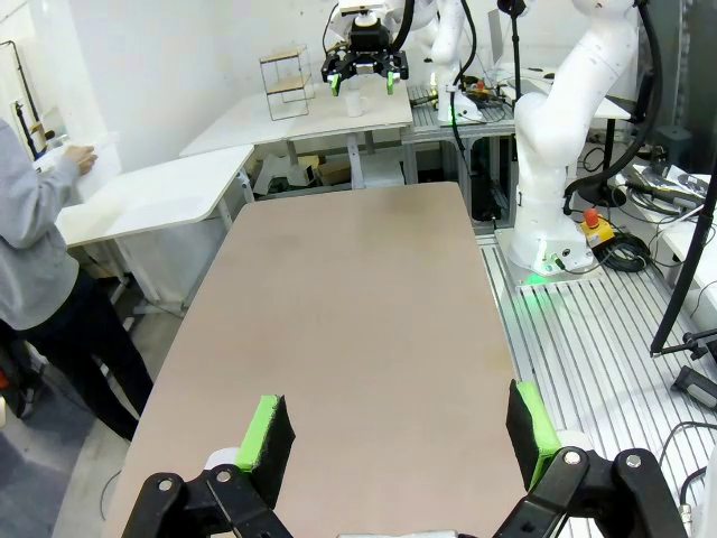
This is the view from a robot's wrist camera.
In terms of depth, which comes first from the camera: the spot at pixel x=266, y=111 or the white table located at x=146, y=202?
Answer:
the white table located at x=146, y=202
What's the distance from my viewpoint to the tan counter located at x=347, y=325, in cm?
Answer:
69.6 cm
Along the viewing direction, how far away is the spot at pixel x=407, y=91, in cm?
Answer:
244.2 cm
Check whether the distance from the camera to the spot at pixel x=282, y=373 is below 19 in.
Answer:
no
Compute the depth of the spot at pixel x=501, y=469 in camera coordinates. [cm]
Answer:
45.4 cm
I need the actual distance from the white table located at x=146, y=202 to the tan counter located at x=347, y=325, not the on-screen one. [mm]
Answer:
1033 mm
